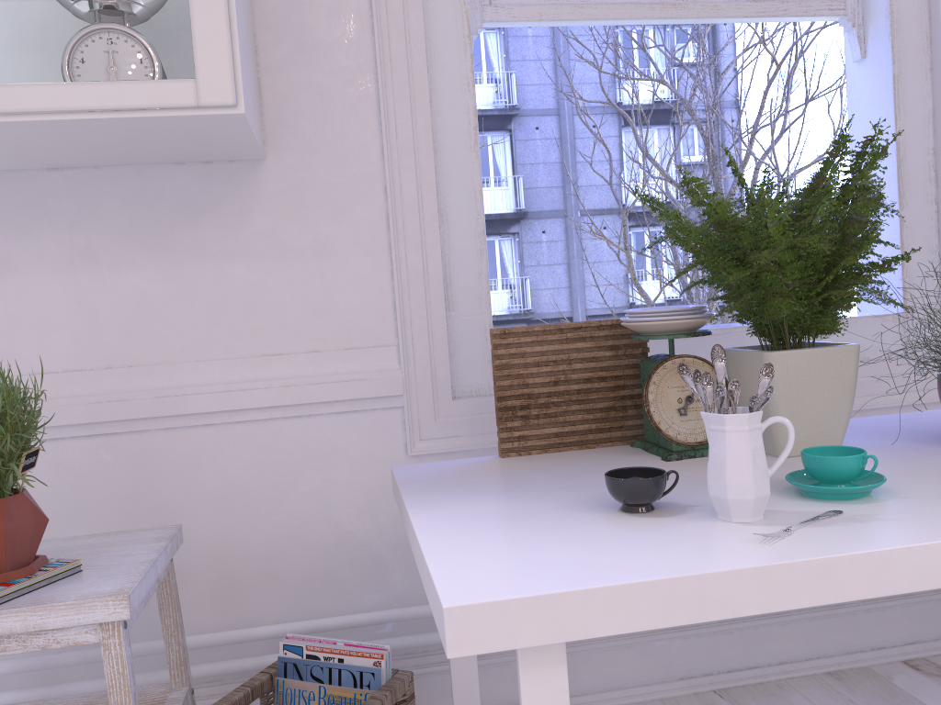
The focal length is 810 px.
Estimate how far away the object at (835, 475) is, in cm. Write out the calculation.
Opposite edges: (785, 478), (886, 479)
Real size: about 13.1 cm
Apparent size = sqrt((886 - 785)^2 + (479 - 478)^2) = 101 px
Depth = focal length * real size / apparent size = 810 * 13.1 / 101 = 105.1 cm
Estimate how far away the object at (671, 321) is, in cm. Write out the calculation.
Opposite edges: (620, 322), (711, 318)
Real size: about 16.0 cm
Apparent size = sqrt((711 - 620)^2 + (322 - 318)^2) = 91 px
Depth = focal length * real size / apparent size = 810 * 16.0 / 91 = 142.4 cm
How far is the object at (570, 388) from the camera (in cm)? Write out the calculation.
Opposite edges: (493, 387), (641, 387)
Real size: about 27.4 cm
Apparent size = 641 - 493 = 148 px
Depth = focal length * real size / apparent size = 810 * 27.4 / 148 = 150.0 cm
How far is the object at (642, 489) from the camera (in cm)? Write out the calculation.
Opposite edges: (605, 480), (679, 480)
Real size: about 9.6 cm
Apparent size = 679 - 605 = 74 px
Depth = focal length * real size / apparent size = 810 * 9.6 / 74 = 105.1 cm
